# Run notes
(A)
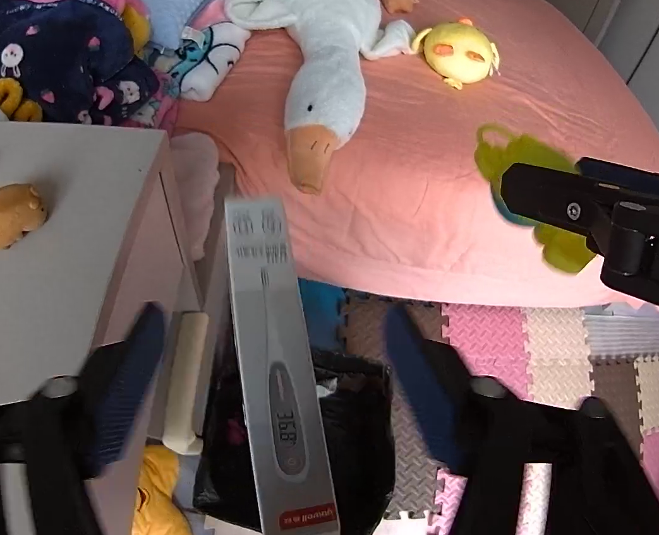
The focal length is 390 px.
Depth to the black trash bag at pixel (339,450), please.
around 82.0cm
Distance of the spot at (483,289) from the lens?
around 97.6cm
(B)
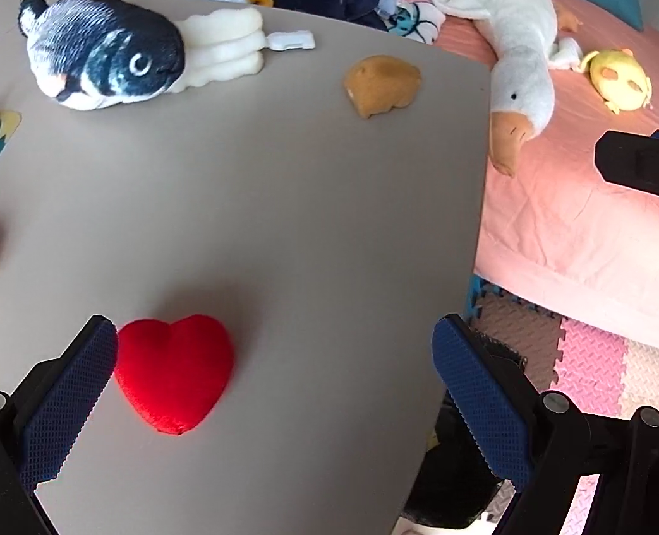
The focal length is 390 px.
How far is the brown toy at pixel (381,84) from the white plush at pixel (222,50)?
around 10.2cm
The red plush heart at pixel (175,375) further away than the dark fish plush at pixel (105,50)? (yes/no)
no
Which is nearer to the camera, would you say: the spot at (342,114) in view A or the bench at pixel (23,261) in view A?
the bench at pixel (23,261) in view A
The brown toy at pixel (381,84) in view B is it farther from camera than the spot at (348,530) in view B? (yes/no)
yes
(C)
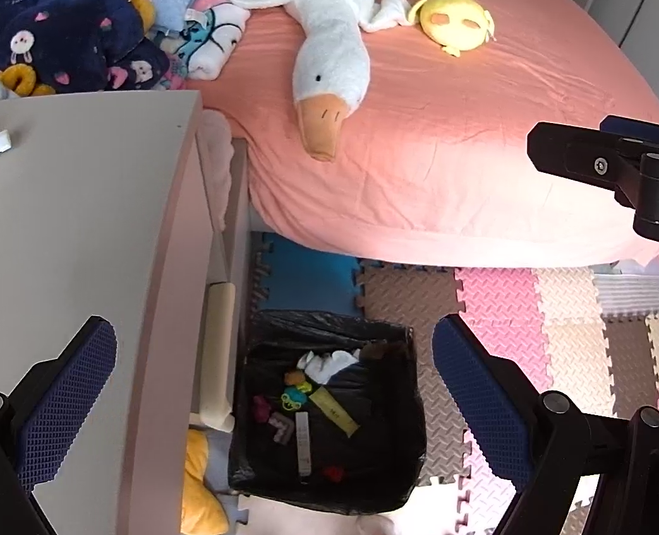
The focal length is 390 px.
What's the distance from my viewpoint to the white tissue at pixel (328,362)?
around 85.9cm
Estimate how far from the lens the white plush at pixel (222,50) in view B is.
around 20.9cm
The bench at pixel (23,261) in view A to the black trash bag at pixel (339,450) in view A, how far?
around 79.1cm
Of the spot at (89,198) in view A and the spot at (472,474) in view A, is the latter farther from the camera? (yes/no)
no
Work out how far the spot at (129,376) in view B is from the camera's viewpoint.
around 12.7cm
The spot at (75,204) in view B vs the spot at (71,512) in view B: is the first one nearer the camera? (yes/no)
no
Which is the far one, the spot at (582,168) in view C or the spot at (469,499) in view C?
the spot at (469,499) in view C
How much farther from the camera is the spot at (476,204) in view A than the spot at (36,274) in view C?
55.9cm
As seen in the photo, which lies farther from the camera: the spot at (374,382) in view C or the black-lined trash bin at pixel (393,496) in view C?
the spot at (374,382) in view C
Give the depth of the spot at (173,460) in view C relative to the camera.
around 24.4cm
